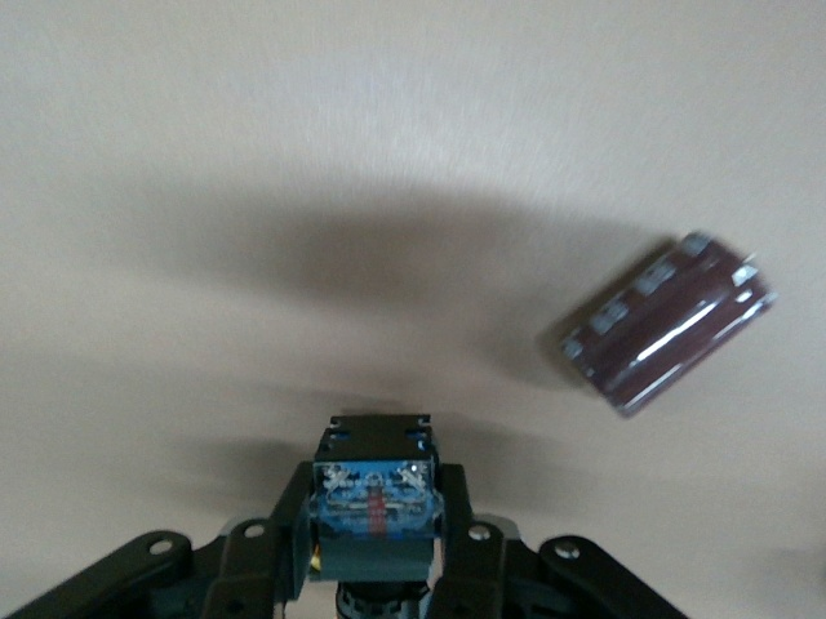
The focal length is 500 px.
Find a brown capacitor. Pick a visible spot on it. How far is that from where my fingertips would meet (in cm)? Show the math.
Where the fingertips would meet: at (383, 493), depth ≈ 16.4 cm
Brown capacitor: at (698, 293), depth ≈ 13.3 cm
Forward = object depth - fingertip depth = 13.3 - 16.4 = -3.1 cm
Right of the fingertips ≈ 8.7 cm
Down from the fingertips ≈ -6.5 cm
Total distance = sqrt(forward^2 + right^2 + down^2) = sqrt((-3.1)^2 + 8.7^2 + (-6.5)^2) = 11.3 cm
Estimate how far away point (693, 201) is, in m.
0.15
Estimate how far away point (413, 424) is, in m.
0.16
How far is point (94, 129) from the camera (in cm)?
14.8
